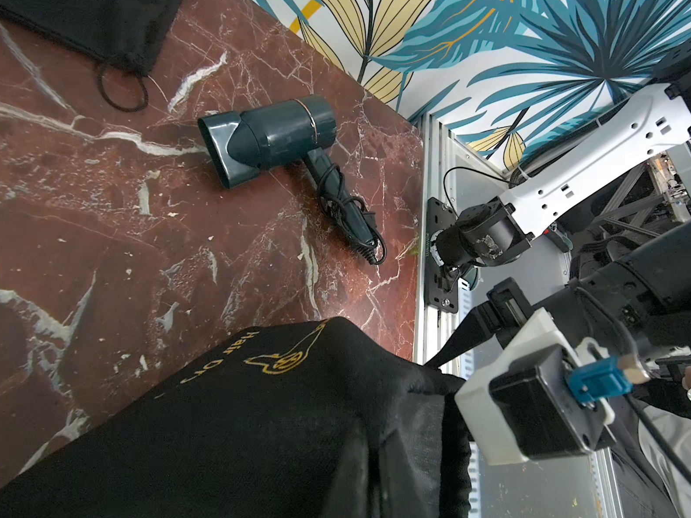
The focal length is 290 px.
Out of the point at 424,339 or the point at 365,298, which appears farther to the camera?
the point at 424,339

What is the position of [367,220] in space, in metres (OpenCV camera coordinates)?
(0.033, -0.051, 0.415)

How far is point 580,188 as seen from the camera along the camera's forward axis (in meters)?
0.343

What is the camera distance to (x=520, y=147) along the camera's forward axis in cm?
67.6

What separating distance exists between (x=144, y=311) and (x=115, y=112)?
0.195 meters

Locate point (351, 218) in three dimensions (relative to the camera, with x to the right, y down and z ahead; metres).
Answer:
(0.010, -0.051, 0.391)

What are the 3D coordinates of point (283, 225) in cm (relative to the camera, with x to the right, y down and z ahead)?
(-7.6, -3.9, 37.9)

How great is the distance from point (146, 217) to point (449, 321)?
0.430m

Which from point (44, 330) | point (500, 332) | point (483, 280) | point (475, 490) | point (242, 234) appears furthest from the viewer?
point (483, 280)

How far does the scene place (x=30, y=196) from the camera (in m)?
0.269

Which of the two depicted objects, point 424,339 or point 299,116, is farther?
point 424,339

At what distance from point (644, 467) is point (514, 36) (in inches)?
42.43

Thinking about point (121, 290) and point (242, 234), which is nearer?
point (121, 290)

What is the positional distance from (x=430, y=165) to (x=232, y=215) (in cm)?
40.6

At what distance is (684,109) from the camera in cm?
28.0

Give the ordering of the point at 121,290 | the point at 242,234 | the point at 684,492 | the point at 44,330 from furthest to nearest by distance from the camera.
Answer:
the point at 684,492 → the point at 242,234 → the point at 121,290 → the point at 44,330

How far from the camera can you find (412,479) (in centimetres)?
6.6

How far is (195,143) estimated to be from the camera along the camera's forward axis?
1.163 ft

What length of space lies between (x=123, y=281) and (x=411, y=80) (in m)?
0.577

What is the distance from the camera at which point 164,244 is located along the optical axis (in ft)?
1.008

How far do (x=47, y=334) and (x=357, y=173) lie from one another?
382 mm

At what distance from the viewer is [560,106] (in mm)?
573

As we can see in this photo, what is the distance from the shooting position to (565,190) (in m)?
0.350
